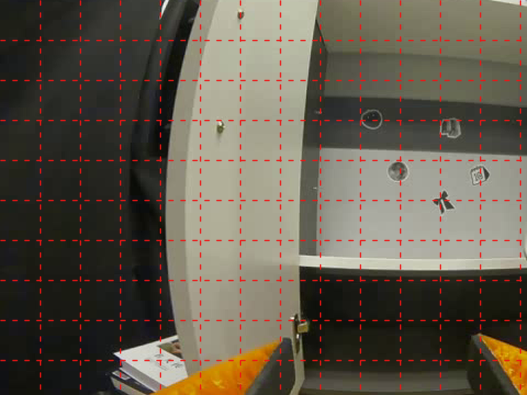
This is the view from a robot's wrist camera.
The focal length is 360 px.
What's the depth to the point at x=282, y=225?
Roughly 38.5 cm.
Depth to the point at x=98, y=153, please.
Roughly 87.1 cm.
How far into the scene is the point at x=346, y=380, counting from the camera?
Roughly 40.7 cm.
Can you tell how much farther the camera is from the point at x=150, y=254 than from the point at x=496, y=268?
Roughly 63.0 cm.
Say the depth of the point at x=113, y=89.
Roughly 89.0 cm.
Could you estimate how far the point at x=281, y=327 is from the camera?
Roughly 35.8 cm.
